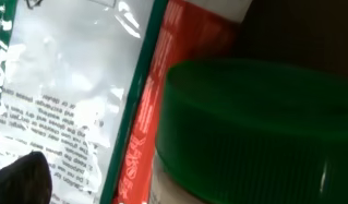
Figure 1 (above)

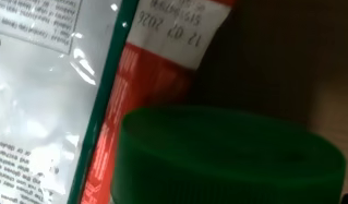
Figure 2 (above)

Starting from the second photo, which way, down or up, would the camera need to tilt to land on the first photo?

Down

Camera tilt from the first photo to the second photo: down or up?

Up

